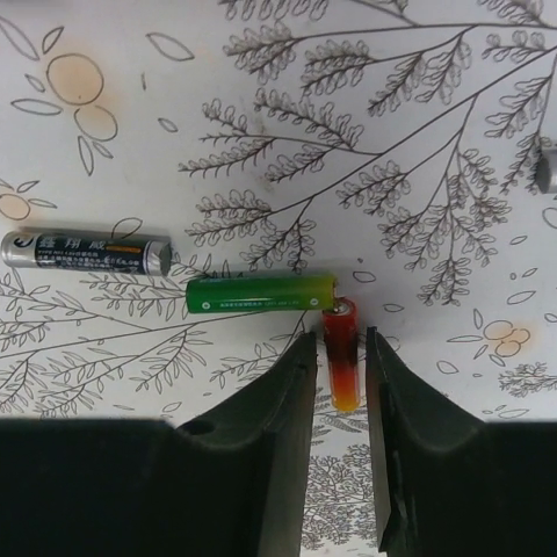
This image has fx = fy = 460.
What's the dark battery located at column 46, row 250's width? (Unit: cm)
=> About 1.0 centimetres
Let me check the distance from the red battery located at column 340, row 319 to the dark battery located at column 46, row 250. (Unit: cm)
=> About 8.3 centimetres
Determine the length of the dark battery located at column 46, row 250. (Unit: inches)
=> About 1.7 inches
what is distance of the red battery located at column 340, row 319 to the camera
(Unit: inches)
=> About 5.5 inches
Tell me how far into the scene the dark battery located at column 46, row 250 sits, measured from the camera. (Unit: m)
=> About 0.120 metres
